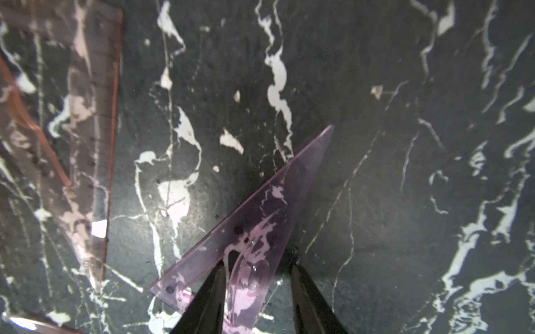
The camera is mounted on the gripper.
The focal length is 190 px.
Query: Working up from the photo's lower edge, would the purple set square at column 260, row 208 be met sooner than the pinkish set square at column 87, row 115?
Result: yes
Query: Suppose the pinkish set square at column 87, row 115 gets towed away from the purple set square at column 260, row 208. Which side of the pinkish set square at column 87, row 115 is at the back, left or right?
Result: right
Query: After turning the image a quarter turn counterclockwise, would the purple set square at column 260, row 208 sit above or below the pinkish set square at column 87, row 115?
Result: above
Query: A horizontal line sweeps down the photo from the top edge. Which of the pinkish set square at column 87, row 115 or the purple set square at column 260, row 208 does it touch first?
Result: the pinkish set square
